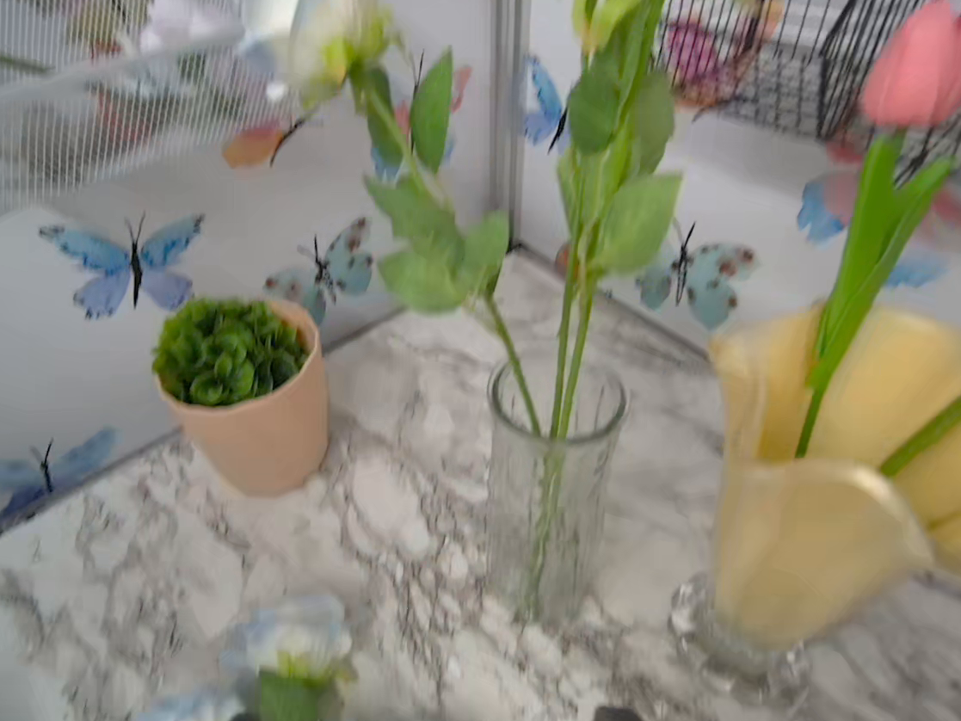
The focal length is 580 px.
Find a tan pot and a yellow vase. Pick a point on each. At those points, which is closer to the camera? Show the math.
Tan pot: pixel (261, 439), depth ≈ 45.8 cm
Yellow vase: pixel (822, 528), depth ≈ 24.6 cm
Comparison: 24.6 < 45.8
Closer: yellow vase
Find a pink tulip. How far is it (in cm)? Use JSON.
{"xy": [920, 81], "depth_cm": 23.4}
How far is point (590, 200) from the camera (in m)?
0.269
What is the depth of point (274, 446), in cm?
46.9
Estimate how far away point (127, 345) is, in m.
0.593
